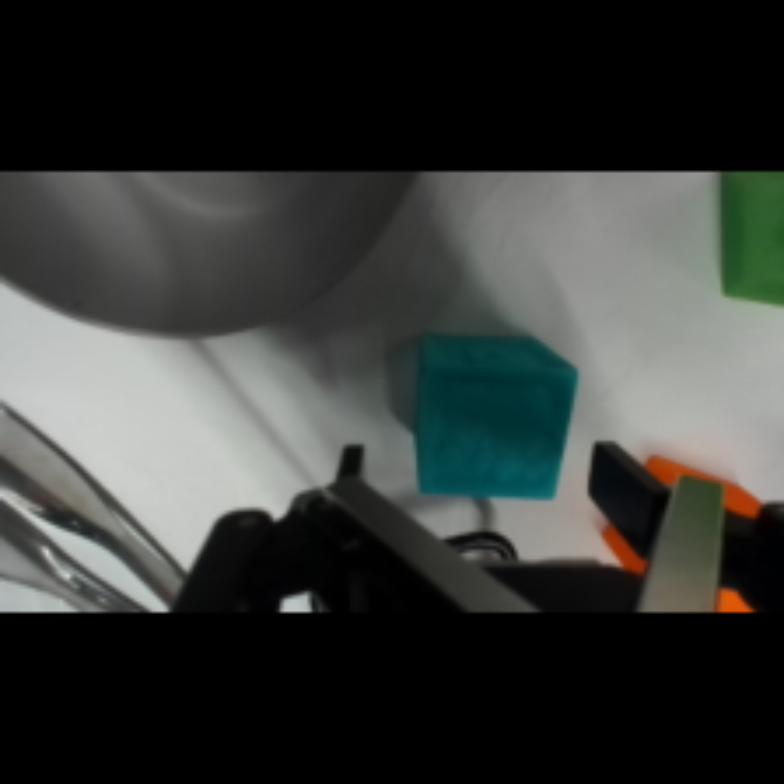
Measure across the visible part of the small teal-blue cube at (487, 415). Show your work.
Real size ≈ 5.7 cm
Edges: (417, 412), (567, 420)
Apparent size = √((567 - 417)² + (420 - 412)²) = 150 px
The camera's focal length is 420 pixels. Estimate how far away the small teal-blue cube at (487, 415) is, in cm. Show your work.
Distance from the camera = focal length · real size / apparent size = 420 · 5.7 / 150 = 16.0 cm
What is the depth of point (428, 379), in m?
0.16
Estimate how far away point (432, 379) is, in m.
0.16
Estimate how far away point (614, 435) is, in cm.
22.1
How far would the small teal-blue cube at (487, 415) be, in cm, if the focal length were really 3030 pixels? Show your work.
Distance from the camera = focal length · real size / apparent size = 3030 · 5.7 / 150 = 115.1 cm
